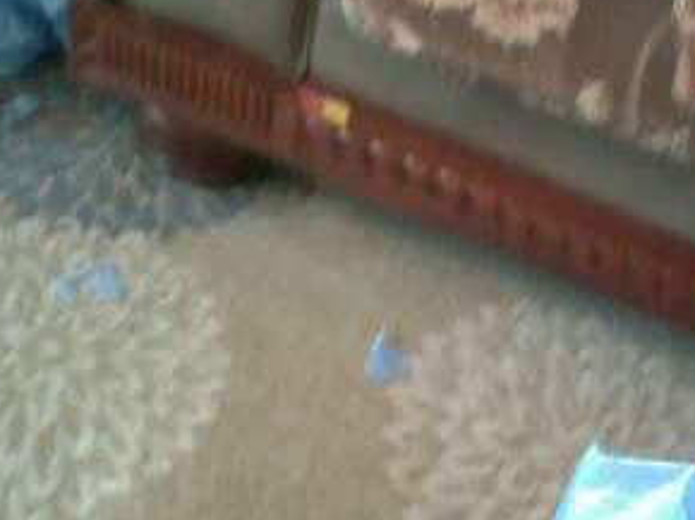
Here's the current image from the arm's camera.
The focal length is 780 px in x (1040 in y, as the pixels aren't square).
[request] So how far away from us is the surface at (437, 346) in this picture (centimetres)?
[reply] Roughly 92.4 cm
[request] Let me know the depth of the surface at (523, 166). In centimetres, please.
[reply] Roughly 88.4 cm
[request] Estimate how far from the lens the surface at (387, 178) is. In centimetres, please.
[reply] Roughly 92.5 cm
